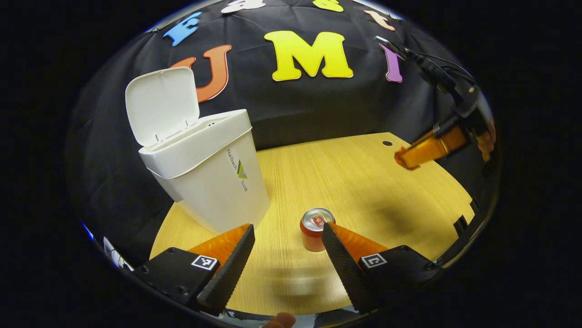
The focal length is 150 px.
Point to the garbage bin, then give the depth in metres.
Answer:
(213, 182), 0.188 metres

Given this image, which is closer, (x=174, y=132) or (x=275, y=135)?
(x=174, y=132)

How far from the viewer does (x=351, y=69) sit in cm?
43.5

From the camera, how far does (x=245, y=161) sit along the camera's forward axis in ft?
0.835

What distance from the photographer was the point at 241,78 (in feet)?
1.406

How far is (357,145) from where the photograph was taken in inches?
23.59

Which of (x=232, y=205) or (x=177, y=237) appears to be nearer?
(x=232, y=205)

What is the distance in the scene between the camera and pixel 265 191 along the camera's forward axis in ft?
1.124

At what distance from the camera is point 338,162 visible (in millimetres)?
506

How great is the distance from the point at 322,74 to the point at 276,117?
27.3 cm

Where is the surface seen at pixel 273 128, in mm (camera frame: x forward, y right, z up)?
(584, -69, 179)

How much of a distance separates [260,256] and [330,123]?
0.611 m

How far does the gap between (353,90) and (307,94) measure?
21.0cm

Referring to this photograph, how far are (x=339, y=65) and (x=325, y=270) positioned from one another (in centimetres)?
72.9

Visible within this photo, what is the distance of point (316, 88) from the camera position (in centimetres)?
48.2

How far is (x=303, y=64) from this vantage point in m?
0.417

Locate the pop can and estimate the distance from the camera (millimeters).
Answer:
[316, 230], 192 millimeters

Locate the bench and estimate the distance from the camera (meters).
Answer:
(363, 182), 0.399 meters

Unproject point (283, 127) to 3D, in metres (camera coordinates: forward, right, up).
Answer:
(0.590, -0.026, 0.185)

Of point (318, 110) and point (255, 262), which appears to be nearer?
point (255, 262)
